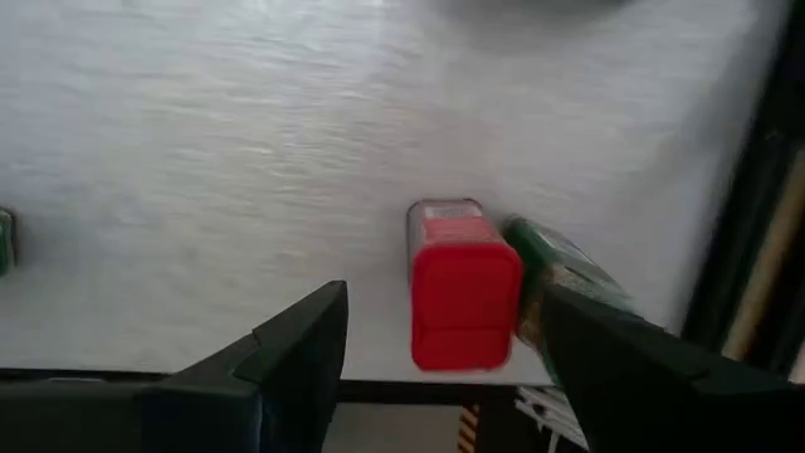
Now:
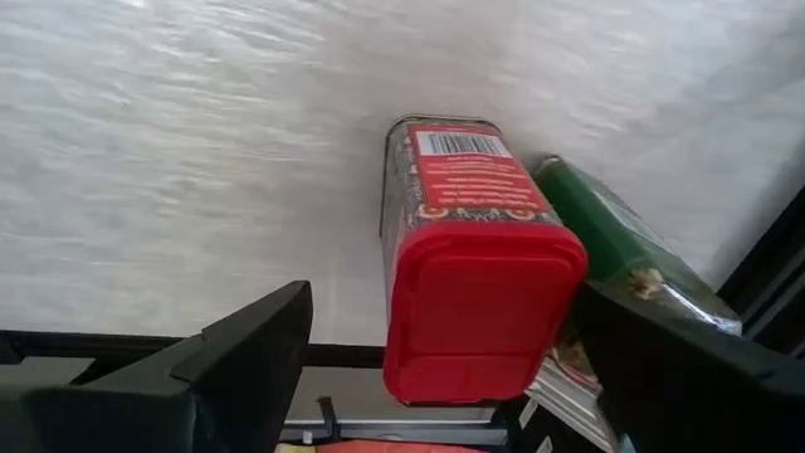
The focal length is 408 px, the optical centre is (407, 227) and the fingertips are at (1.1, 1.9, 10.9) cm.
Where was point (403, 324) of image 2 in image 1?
[419, 311]
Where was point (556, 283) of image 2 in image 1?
[505, 276]
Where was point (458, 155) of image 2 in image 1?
[449, 216]
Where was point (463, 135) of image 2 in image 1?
[454, 207]
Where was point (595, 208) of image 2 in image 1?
[537, 241]
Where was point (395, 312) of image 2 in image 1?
[414, 306]
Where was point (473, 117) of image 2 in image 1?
[462, 197]
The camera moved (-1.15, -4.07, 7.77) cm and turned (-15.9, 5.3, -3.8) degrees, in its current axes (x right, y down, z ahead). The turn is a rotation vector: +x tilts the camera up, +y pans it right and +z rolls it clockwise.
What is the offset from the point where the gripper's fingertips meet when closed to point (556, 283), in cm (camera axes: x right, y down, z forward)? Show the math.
Same point in image 1: (505, 276)
Lens distortion: small
Without the rotation = (505, 276) rotated by (15.9, -5.3, 3.8) degrees = (466, 167)
Shift in y = 167 - 283 = -116 px
Pixels from centre = 167 - 227 = -60 px
Depth = (focal length * move down - pixels from centre * move ahead) / shift = (408 * (-4.07) - (-60) * 7.77) / (-116) = (-1660.56 - (-466.2)) / (-116) = -1194.36 / (-116) = 10.3 cm
Right of the camera = (x - centre x) * depth / focal length = (556 - 407) * 10.3 / 408 = 3.8 cm
Down from the camera = (y - centre y) * depth / focal length = (283 - 227) * 10.3 / 408 = 1.4 cm
From the fingertips = (right, down, depth) - fingertips = (3.8, 1.4, 10.3) - (1.1, 1.9, 10.9) = (2.7, -0.5, -0.6) cm
Is that point where the fingertips would close? maybe
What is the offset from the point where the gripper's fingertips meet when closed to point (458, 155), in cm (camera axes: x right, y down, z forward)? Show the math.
Same point in image 1: (449, 216)
Lens distortion: small
Without the rotation = (449, 216) rotated by (15.9, -5.3, 3.8) degrees = (417, 101)
Shift in y = 101 - 155 = -54 px
Pixels from centre = 101 - 227 = -126 px
Depth = (focal length * move down - pixels from centre * move ahead) / shift = (408 * (-4.07) - (-126) * 7.77) / (-54) = (-1660.56 - (-979.02)) / (-54) = -681.54 / (-54) = 12.6 cm
Right of the camera = (x - centre x) * depth / focal length = (458 - 407) * 12.6 / 408 = 1.6 cm
Down from the camera = (y - centre y) * depth / focal length = (155 - 227) * 12.6 / 408 = -2.2 cm
From the fingertips = (right, down, depth) - fingertips = (1.6, -2.2, 12.6) - (1.1, 1.9, 10.9) = (0.5, -4.1, 1.7) cm
Is that point where the fingertips would close? no
